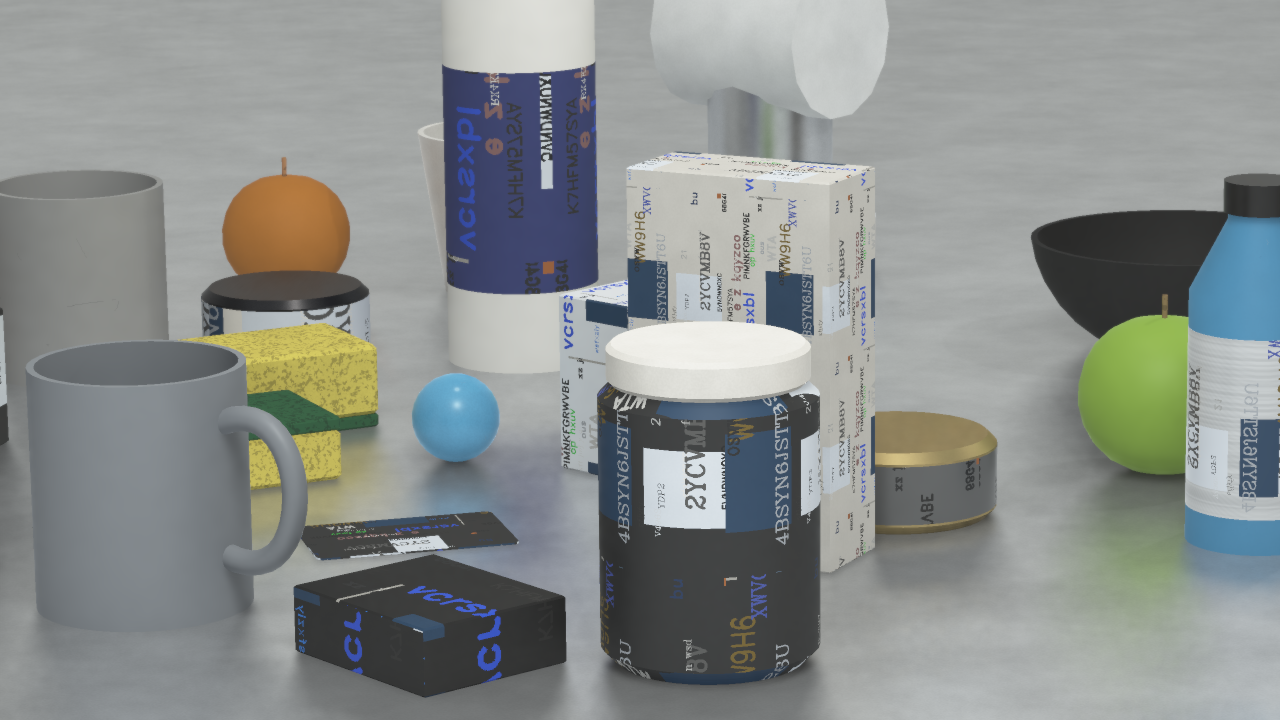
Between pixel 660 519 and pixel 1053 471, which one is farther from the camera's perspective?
pixel 1053 471

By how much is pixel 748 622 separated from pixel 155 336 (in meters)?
0.599

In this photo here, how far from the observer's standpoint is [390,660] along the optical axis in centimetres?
149.8

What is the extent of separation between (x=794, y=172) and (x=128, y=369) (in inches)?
11.01

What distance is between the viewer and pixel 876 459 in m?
1.695

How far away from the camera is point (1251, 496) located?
5.440 ft

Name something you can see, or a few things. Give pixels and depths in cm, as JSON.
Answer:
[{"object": "mug", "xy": [150, 485], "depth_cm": 156.3}, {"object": "card", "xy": [406, 535], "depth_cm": 170.8}]

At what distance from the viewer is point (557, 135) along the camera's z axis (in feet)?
6.530

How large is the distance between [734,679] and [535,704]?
0.248 ft

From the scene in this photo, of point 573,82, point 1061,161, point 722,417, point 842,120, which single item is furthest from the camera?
point 842,120

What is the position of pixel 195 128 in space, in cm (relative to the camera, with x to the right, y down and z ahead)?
(-30.2, -15.7, 276.3)

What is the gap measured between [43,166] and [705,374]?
4.029 ft

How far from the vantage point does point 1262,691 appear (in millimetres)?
1482

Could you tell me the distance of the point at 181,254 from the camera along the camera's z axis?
7.624ft

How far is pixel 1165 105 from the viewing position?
2810mm

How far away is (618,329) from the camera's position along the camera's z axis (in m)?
1.783

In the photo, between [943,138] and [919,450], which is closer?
[919,450]

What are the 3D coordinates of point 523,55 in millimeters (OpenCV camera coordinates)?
(-57, -148, 1977)
